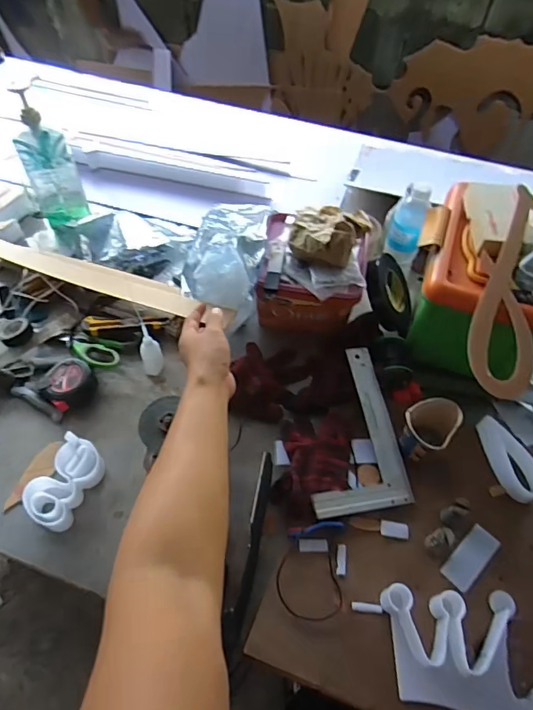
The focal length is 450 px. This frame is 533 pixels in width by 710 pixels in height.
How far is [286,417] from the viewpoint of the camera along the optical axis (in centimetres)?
75.4

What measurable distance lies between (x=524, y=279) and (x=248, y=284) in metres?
0.394

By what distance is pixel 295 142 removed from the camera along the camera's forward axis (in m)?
1.252

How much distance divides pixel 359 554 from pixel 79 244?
752 mm

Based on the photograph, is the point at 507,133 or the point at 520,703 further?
the point at 507,133

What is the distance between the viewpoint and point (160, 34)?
70.86 inches

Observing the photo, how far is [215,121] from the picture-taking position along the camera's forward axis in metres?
1.309

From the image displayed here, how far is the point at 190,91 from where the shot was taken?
1.883 meters

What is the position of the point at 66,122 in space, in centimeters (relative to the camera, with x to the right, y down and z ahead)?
(-48.9, -56.4, 113.4)

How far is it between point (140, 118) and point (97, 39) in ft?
3.279

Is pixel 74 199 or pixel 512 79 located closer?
pixel 74 199

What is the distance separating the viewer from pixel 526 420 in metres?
0.741

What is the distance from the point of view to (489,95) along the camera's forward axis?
1.612 metres

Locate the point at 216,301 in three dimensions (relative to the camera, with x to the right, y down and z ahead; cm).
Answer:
(-7.7, -8.1, 70.4)

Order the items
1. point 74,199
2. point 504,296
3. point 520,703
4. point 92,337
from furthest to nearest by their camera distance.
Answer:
point 74,199 > point 92,337 > point 504,296 > point 520,703

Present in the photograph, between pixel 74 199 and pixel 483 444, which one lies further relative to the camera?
pixel 74 199

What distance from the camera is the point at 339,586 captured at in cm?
58.4

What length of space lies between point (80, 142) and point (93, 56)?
3.985ft

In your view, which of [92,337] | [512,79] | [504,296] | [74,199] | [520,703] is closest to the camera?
[520,703]

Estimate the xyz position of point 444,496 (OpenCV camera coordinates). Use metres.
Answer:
(0.259, 0.207, 0.655)

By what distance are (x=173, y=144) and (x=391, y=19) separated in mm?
884

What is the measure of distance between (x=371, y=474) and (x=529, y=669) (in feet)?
0.948

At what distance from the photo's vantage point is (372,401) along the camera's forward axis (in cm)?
71.2
